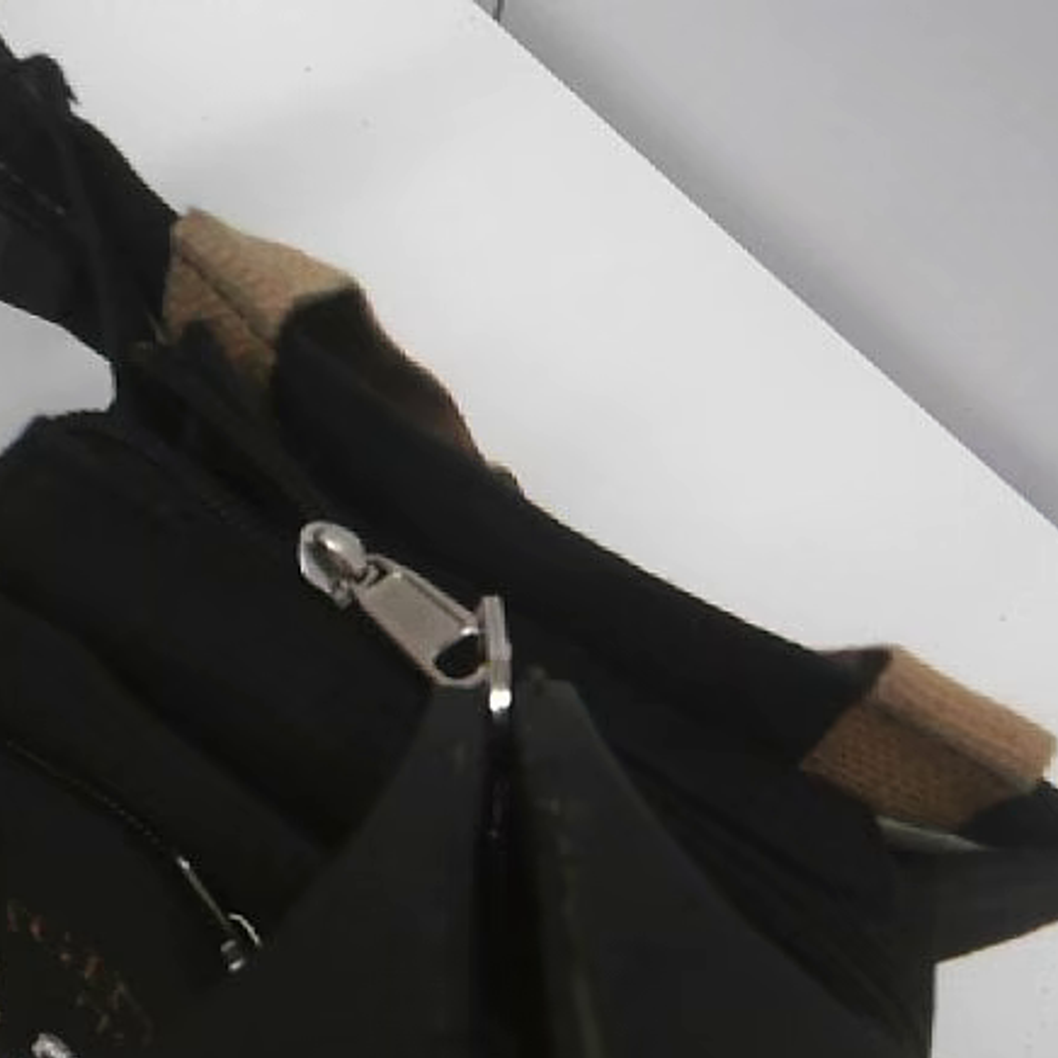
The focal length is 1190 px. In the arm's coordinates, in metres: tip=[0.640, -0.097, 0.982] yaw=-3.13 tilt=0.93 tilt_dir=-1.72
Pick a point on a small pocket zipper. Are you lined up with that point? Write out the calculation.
Small pocket zipper: at (209, 911)
Spot straight below the gripper: (322, 1016)
Gap right in the image ~ -0.028 m
Gap up in the image ~ -0.001 m
Image right, in the arm's axes = (cos(yaw), sin(yaw)) = (cos(-3.13), sin(-3.13)) = (-1.000, -0.012)
Image up, in the arm's axes = (-sin(yaw), cos(yaw)) = (0.012, -1.000)
Move = gap right * image right + gap up * image up = -0.028 * (-1.000, -0.012) + (-0.001) * (0.012, -1.000) = (0.028, 0.001) m
New position = tip + move = (0.640, -0.097) + (0.028, 0.001) = (0.668, -0.096) m
Distance to move = sqrt(0.028**2 + 0.001**2) = 0.028 m
Lined up (within 0.02 m)? 0.028 >= 0.02, so no
